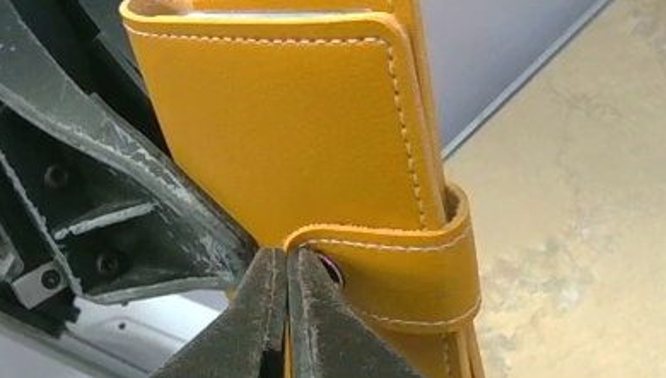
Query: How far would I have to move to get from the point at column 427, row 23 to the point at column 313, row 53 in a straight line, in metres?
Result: Looks like 0.702 m.
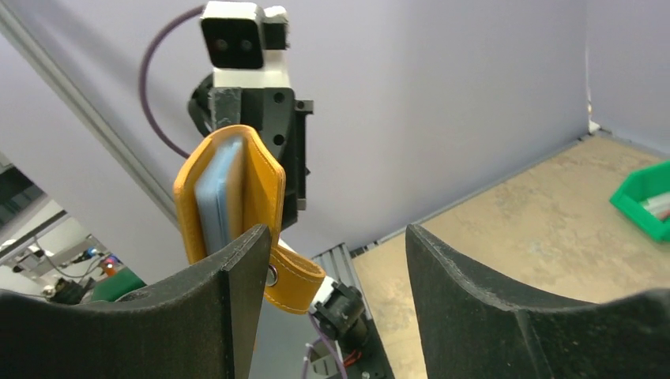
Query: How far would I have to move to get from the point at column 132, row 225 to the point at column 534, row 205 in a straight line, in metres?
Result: Looks like 0.991 m.
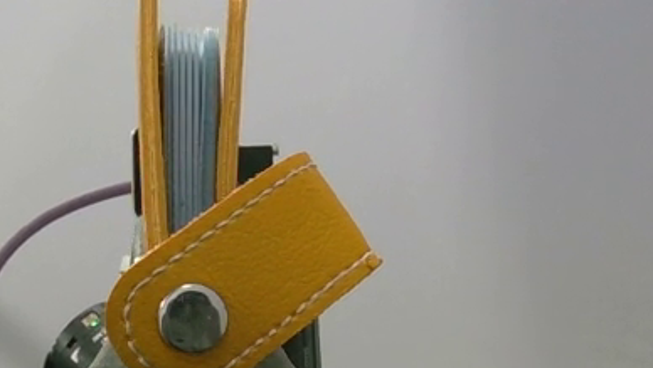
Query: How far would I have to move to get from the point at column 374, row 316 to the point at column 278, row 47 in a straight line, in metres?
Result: Looks like 0.284 m.
